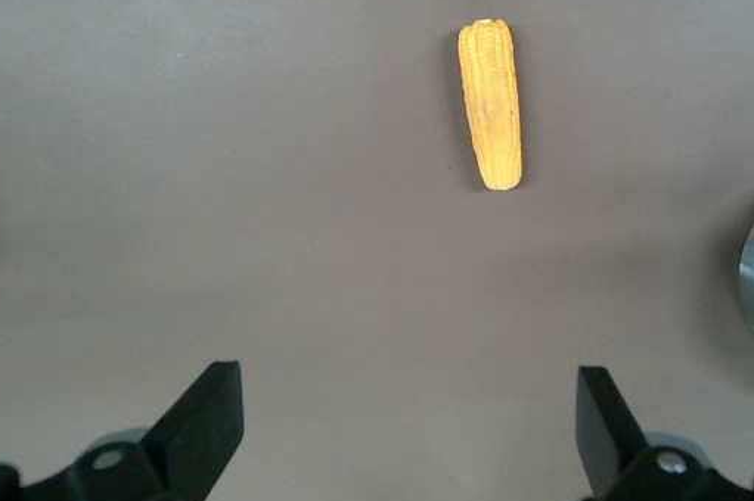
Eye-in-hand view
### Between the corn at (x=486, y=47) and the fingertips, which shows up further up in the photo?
In the photo, the corn at (x=486, y=47) appears further up.

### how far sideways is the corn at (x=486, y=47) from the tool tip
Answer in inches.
My estimate is 1.7 in right.

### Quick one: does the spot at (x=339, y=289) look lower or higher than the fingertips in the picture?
The spot at (x=339, y=289) is higher in the picture.

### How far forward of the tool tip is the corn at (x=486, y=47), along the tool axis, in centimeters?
Close to 35.4 cm.

